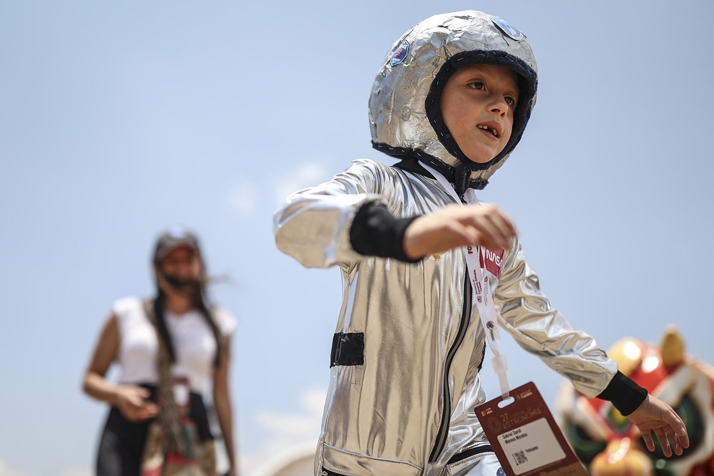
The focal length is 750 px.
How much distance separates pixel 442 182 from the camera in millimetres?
2076

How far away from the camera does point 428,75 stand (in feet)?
6.89

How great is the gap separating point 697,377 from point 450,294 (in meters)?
5.30

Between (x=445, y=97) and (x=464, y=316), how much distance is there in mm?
617

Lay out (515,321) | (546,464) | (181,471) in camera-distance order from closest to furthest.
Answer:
(546,464) < (515,321) < (181,471)

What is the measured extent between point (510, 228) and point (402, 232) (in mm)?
180

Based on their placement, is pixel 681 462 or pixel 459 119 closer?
pixel 459 119

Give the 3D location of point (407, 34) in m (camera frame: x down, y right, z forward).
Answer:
(-0.60, 0.15, 2.21)

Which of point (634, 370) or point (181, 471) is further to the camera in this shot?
point (634, 370)

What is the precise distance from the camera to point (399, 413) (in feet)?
5.89

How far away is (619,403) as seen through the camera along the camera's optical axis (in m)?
2.24

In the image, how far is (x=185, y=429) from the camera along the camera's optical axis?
2.96 meters

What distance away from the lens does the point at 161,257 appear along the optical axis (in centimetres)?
333

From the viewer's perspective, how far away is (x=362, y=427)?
178 centimetres

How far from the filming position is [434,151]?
2104mm

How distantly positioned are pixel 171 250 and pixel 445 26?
176 cm

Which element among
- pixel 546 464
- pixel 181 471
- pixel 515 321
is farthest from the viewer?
pixel 181 471

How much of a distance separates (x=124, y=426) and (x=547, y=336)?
1652 millimetres

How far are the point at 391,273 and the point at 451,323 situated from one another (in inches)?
7.9

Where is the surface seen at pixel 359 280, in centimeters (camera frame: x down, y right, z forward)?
(10, 1, 187)

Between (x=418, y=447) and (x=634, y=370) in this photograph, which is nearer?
(x=418, y=447)

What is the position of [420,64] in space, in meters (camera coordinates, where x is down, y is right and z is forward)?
(-0.49, 0.18, 2.11)

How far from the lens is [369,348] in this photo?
1.82m
